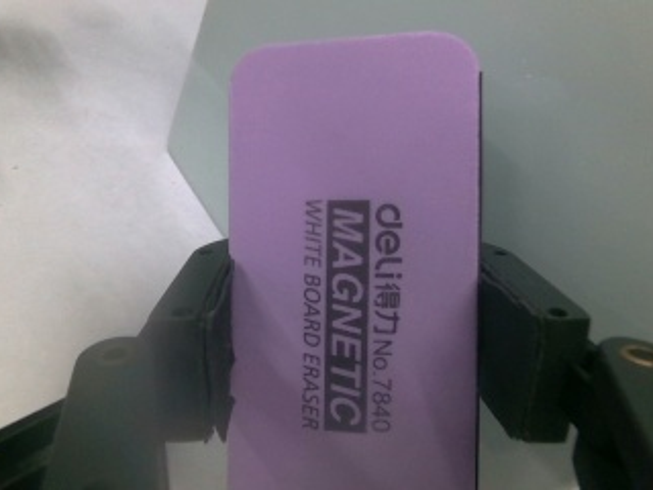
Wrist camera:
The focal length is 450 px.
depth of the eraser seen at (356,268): 0.078 m
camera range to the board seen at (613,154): 0.092 m
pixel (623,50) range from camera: 0.089 m
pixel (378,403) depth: 0.077 m
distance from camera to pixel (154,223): 0.200 m
